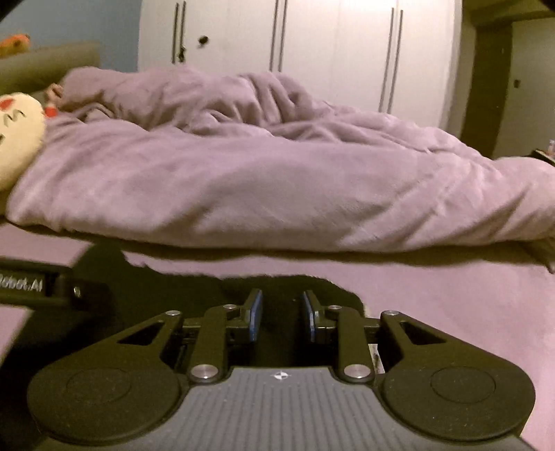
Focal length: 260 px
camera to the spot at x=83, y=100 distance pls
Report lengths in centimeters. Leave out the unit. 63
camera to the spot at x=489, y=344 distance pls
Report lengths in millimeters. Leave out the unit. 199
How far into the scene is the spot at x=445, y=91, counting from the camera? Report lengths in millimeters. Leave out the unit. 1372
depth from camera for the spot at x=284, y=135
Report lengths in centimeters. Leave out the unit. 61
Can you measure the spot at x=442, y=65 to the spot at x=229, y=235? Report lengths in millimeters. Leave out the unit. 1963
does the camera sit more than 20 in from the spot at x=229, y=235 No.
